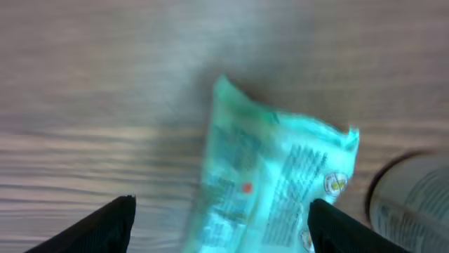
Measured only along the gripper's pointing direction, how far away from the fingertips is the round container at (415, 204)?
1.4 cm

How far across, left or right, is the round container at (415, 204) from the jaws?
right: 9.5 cm

